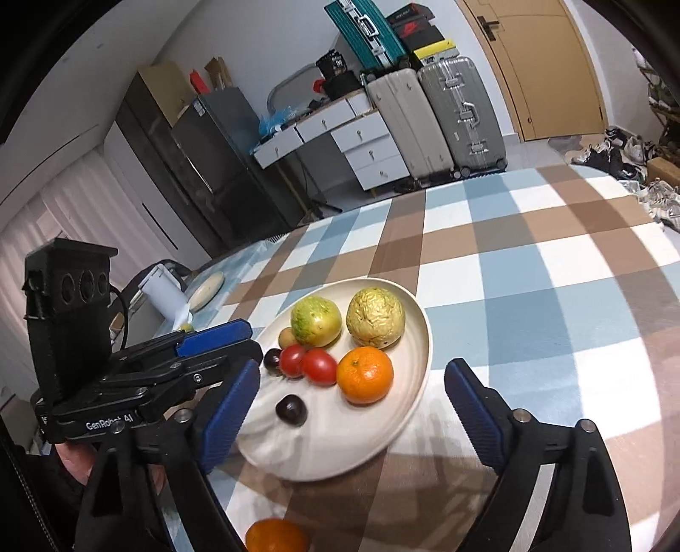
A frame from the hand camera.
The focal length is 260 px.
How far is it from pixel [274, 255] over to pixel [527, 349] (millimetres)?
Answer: 500 mm
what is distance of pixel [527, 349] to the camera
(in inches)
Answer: 6.1 in
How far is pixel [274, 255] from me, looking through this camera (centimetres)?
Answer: 54.1 cm
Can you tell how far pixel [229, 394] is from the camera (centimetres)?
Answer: 8.2 cm
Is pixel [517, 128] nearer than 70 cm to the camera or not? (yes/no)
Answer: No
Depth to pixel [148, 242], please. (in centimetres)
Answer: 276.3 cm
